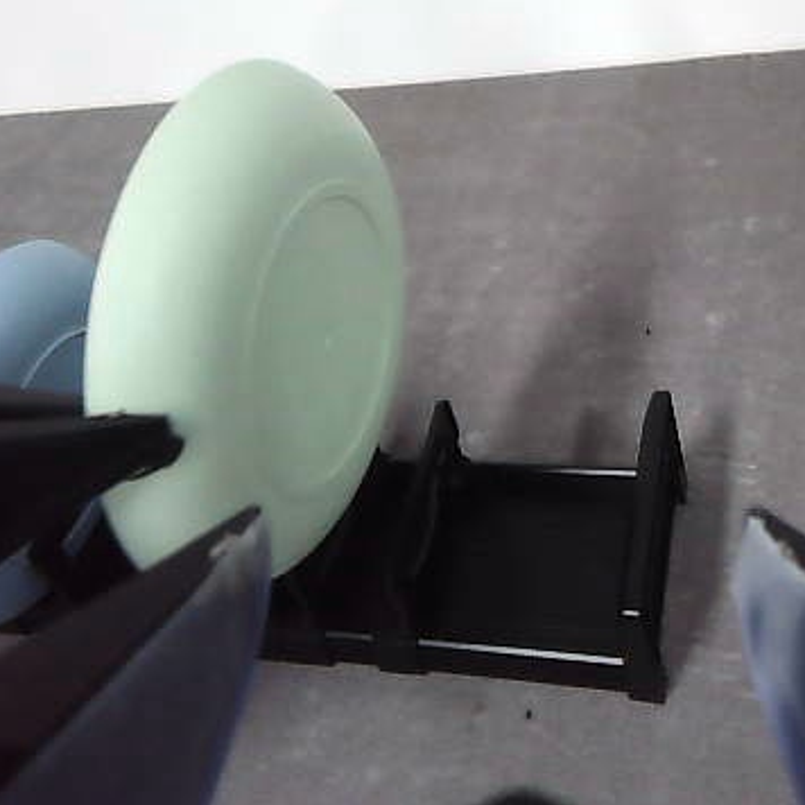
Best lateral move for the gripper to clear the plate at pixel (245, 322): right.
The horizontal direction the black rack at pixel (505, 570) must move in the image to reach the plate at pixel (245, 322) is left.
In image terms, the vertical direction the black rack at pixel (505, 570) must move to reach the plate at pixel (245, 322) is up.
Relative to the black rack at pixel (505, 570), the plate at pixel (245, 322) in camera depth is closer.
